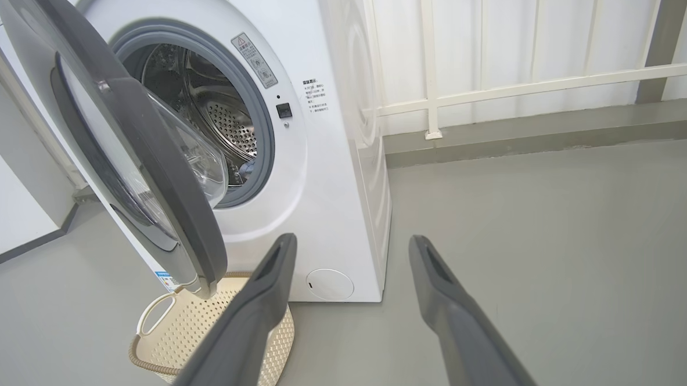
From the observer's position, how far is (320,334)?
1.914 feet

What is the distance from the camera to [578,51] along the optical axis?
961mm

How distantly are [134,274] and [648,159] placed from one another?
5.426 ft

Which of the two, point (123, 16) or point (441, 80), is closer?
point (123, 16)

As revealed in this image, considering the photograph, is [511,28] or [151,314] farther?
[511,28]

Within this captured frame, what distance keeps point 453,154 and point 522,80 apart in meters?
0.359

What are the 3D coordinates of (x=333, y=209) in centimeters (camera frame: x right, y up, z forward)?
(-1.7, -2.8, 49.4)

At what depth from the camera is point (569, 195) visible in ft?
2.591

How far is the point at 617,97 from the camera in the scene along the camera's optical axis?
1.006m

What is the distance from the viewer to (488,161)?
1.071 metres

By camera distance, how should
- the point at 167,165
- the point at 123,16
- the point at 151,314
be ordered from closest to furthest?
the point at 167,165, the point at 123,16, the point at 151,314

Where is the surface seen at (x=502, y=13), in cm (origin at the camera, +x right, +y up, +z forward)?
(52.8, 60.1, 93.6)

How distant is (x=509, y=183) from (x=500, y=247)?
33.0cm

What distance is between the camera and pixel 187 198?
0.265m

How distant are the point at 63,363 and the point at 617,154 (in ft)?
5.553

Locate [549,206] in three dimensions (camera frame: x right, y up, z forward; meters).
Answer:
(0.559, -0.036, 0.766)

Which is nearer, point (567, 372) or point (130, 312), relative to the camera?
point (567, 372)

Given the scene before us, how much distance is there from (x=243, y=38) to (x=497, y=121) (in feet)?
3.479

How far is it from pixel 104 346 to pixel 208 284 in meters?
0.635

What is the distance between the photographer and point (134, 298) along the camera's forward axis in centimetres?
81.6

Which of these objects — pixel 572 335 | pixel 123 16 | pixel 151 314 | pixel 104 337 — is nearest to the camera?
pixel 123 16

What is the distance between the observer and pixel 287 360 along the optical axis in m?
0.539
